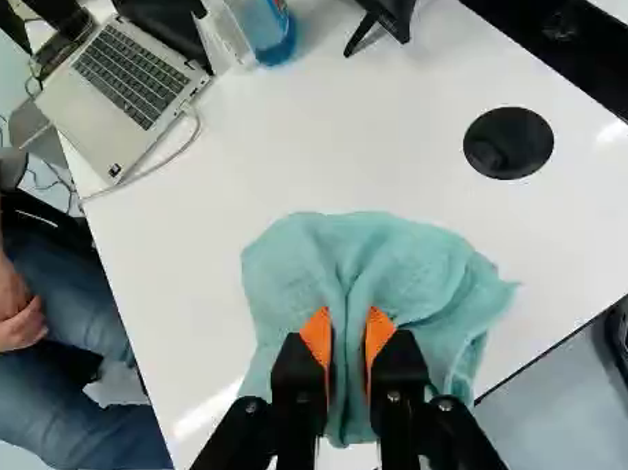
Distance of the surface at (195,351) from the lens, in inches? Roughly 14.9 inches.
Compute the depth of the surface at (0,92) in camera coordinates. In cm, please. Roughly 244.0 centimetres.
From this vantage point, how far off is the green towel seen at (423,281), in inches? Roughly 7.4 inches.
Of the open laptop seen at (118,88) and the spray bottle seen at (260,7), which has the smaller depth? The spray bottle.
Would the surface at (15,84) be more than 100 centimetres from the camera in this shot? Yes.
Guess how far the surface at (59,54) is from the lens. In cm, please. Roughly 68.6 centimetres.
